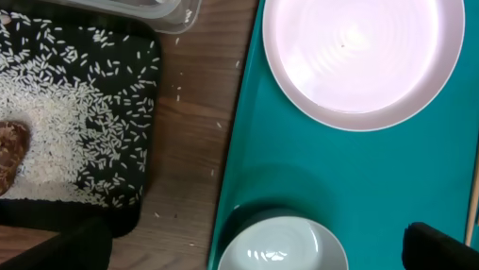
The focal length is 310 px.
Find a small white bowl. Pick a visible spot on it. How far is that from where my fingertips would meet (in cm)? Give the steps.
Where the fingertips would meet: pixel (255, 234), depth ≈ 9.5 cm
Small white bowl: pixel (283, 256), depth ≈ 32.1 cm
Ahead = object depth - fingertip depth = 32.1 - 9.5 = 22.6 cm
Right of the fingertips ≈ 2.7 cm
Down from the fingertips ≈ 10.3 cm
Straight-line distance = sqrt(ahead^2 + right^2 + down^2) = sqrt(22.6^2 + 2.7^2 + 10.3^2) = 25.0 cm
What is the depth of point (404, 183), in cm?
32.1
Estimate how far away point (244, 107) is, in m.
0.29
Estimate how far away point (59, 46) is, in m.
0.27
